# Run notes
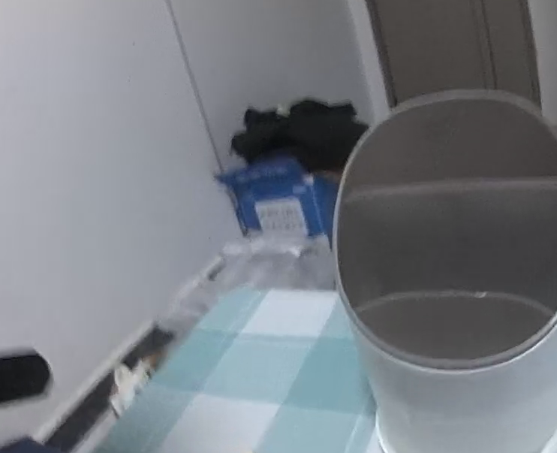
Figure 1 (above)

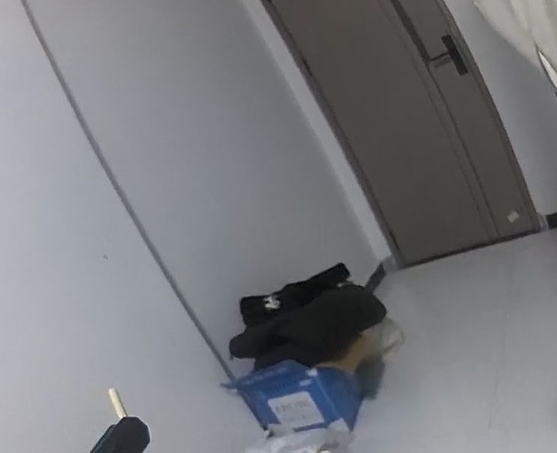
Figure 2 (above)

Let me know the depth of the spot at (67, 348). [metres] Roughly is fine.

From where the picture was taken, the spot at (67, 348) is about 1.05 m away.

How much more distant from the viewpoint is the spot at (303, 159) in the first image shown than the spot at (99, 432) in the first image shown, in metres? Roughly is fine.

Measured from the camera, the spot at (303, 159) in the first image shown sits behind the spot at (99, 432) in the first image shown by 0.38 m.

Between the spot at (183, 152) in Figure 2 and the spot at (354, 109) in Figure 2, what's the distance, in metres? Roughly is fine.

Straight-line distance, the spot at (183, 152) in Figure 2 to the spot at (354, 109) in Figure 2: 1.14 m.

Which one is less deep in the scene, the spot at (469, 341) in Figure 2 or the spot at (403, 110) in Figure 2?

Of the spot at (469, 341) in Figure 2 and the spot at (403, 110) in Figure 2, the one in front from the camera's view is the spot at (469, 341) in Figure 2.

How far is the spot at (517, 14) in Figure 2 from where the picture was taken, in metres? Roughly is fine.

The spot at (517, 14) in Figure 2 lies at roughly 0.30 m from the camera.

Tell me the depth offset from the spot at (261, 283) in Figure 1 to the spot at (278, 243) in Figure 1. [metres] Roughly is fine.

The distance from the camera to the spot at (278, 243) in Figure 1 minus the distance to the spot at (261, 283) in Figure 1 comes out to 0.23 m.

